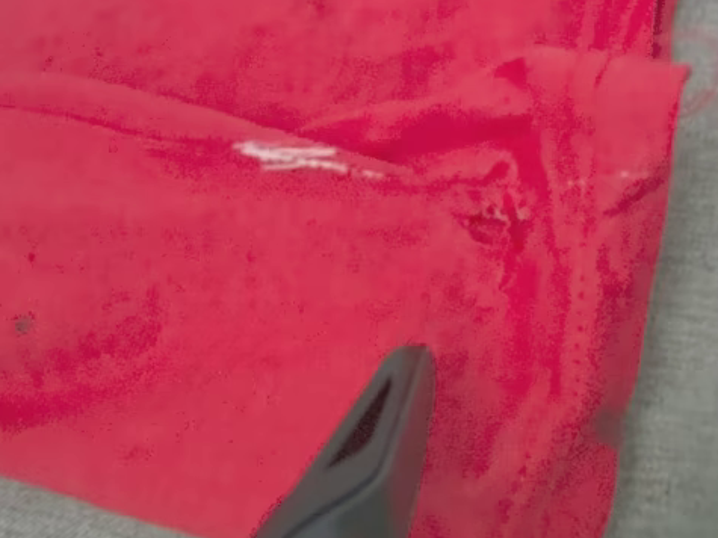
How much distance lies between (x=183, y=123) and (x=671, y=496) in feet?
0.382

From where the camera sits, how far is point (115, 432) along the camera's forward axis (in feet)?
0.502

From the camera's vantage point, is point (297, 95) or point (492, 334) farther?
point (297, 95)

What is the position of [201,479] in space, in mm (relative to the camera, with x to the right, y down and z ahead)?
(-28, 38, 144)

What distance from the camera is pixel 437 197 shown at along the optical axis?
5.40 inches

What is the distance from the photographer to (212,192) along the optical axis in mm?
152

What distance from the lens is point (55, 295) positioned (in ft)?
0.515

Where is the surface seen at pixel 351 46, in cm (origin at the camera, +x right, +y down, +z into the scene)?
(-0.1, -4.6, 16.0)

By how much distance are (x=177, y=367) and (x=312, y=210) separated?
1.52 inches

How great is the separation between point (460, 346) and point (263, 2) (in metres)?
0.088

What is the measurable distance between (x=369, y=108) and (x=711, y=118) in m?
0.065

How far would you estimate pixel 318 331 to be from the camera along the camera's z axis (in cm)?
14.2

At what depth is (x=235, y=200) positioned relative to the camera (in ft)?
0.492

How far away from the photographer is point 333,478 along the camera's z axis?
0.280ft

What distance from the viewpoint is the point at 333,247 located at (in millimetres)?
142

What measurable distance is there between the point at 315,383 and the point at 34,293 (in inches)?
2.25

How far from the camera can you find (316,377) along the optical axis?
0.140 meters

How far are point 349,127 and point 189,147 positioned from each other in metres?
0.032

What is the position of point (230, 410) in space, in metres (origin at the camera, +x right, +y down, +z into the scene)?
(-0.023, 0.026, 0.145)
